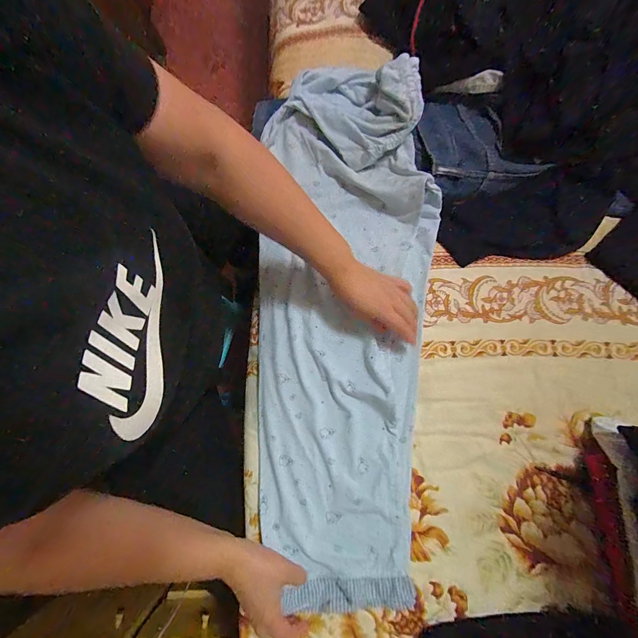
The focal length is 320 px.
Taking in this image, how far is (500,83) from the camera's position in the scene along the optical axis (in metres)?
0.517

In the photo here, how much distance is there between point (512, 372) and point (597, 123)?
1.363 feet

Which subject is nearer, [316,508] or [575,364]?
[316,508]

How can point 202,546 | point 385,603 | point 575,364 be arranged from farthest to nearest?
point 575,364 → point 385,603 → point 202,546

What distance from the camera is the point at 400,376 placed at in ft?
1.575

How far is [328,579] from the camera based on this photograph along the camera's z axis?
420 mm

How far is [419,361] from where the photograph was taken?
1.613 ft

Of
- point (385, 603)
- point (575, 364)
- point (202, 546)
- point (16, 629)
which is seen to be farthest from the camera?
point (16, 629)

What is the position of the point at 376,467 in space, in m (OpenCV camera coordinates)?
(0.081, 0.209, 0.455)

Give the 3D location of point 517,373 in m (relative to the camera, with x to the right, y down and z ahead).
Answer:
(0.300, 0.083, 0.497)

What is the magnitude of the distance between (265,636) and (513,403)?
447 mm

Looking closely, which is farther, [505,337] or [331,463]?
[505,337]

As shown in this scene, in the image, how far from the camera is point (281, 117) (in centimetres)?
51.9

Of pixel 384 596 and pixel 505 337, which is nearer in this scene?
pixel 384 596

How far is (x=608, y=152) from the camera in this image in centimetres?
54.0

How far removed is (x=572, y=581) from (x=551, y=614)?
51 mm

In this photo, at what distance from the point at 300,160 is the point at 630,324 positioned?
57.9cm

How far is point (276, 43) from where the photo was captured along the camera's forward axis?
2.058ft

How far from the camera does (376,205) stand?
21.03 inches

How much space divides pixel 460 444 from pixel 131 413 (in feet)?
1.443

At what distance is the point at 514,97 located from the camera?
1.713ft

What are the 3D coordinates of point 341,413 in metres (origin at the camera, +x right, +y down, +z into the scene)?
(0.033, 0.138, 0.472)

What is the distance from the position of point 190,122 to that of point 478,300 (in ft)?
1.498
